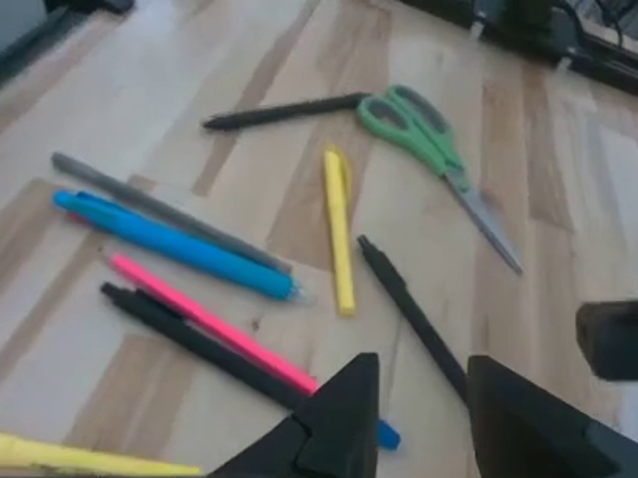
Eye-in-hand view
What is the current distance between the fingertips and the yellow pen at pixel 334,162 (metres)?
0.266 metres

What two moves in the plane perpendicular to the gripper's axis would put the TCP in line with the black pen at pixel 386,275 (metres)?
Left: 0.005 metres / down: 0.045 metres

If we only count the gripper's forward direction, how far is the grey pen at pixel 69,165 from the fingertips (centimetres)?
19.7 centimetres

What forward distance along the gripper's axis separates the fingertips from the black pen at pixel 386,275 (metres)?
0.192 metres

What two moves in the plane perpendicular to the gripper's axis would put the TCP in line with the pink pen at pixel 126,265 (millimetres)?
Left: 139 millimetres / down: 26 millimetres

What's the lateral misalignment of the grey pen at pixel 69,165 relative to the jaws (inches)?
Left: 7.3 inches

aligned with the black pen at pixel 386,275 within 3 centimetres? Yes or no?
No

